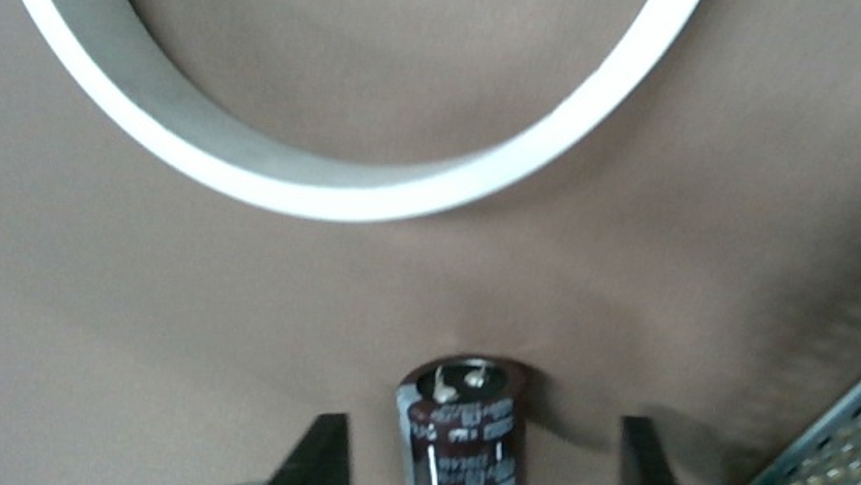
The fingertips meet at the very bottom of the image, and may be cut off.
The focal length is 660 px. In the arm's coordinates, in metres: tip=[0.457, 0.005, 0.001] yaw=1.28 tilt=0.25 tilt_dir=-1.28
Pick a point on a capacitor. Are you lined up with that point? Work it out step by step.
Capacitor: at (460, 402)
Spot straight below the gripper: (482, 467)
Offset right in the image: about -0.001 m
Offset up in the image: about 0.024 m
Image right, in the arm's axes = (cos(yaw), sin(yaw)) = (cos(1.28), sin(1.28)) = (0.287, 0.958)
Image up, in the arm's axes = (-sin(yaw), cos(yaw)) = (-0.958, 0.287)
Move = offset right * image right + offset up * image up = -0.001 * (0.287, 0.958) + 0.024 * (-0.958, 0.287) = (-0.023, 0.006) m
Goal = tip + move = (0.457, 0.005) + (-0.023, 0.006) = (0.434, 0.011) m
Length of the move = sqrt((-0.023)^2 + 0.006^2) = 0.024 m
Lined up (within 0.02 m)? 0.024 >= 0.02, so no
